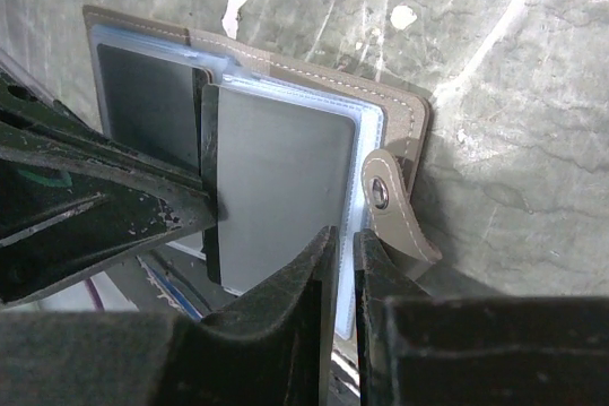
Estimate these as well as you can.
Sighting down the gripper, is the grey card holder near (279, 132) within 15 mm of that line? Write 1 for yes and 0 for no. 0
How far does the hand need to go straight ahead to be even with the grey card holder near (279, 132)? 2 cm
